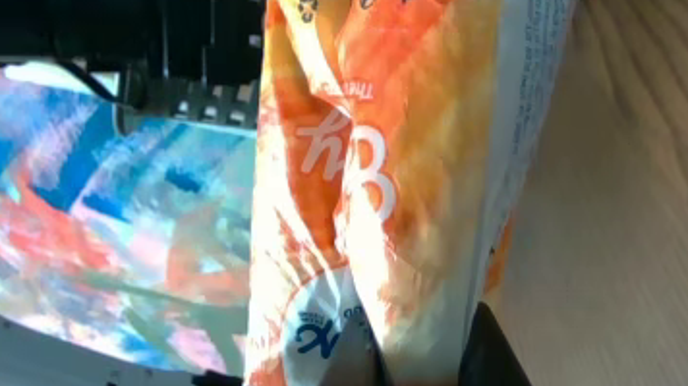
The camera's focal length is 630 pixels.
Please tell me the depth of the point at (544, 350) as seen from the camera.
It's about 0.329 metres away.
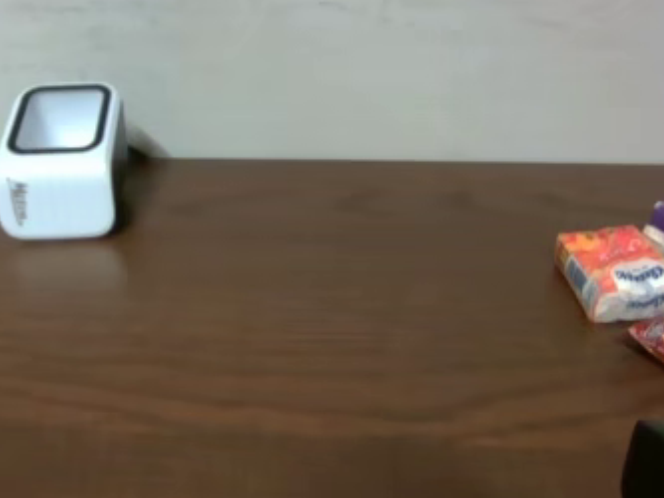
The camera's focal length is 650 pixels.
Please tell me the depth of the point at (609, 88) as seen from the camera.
It's about 0.581 metres away.
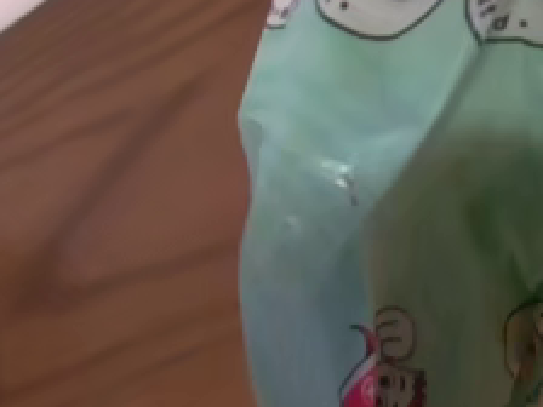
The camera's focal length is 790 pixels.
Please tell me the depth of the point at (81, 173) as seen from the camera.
It's about 0.307 metres away.
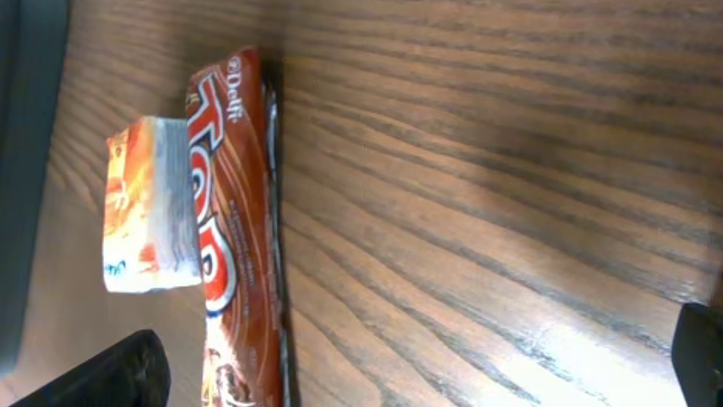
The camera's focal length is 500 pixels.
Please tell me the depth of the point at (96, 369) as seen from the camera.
It's about 0.079 metres away.
